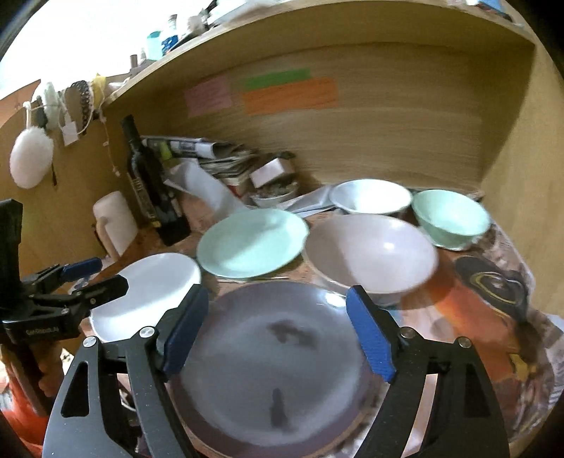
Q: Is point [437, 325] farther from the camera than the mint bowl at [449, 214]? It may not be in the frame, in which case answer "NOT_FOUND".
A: no
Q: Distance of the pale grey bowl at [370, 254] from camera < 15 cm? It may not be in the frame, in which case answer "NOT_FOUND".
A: no
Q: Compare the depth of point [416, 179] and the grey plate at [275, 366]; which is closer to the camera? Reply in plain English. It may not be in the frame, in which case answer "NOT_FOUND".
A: The nearer to the camera, of point [416, 179] and the grey plate at [275, 366], is the grey plate at [275, 366].
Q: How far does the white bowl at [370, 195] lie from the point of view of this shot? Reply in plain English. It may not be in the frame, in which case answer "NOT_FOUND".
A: In this image, the depth of the white bowl at [370, 195] is roughly 39.1 cm.
